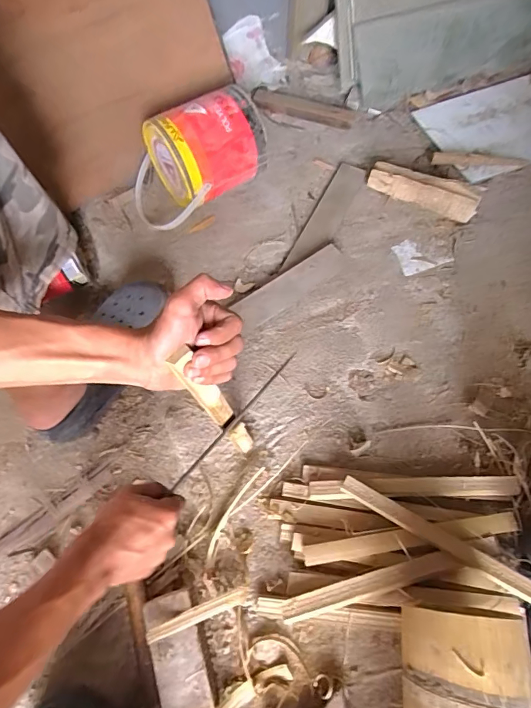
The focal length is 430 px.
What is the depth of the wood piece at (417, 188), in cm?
78.7
